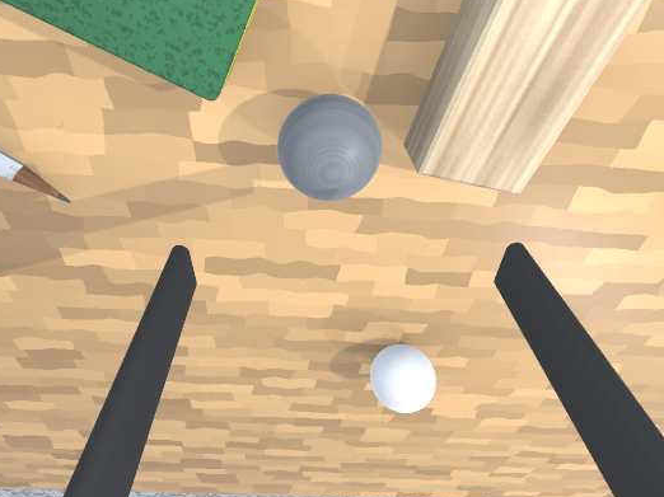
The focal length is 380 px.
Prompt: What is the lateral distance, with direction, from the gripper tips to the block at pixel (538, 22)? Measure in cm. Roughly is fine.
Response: 6 centimeters to the right.

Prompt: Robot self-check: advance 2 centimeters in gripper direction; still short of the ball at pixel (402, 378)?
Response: Yes.

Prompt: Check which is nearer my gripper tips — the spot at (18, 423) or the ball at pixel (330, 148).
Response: The ball at pixel (330, 148).

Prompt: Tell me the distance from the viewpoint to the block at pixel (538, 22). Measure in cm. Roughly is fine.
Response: Approx. 11 centimeters.

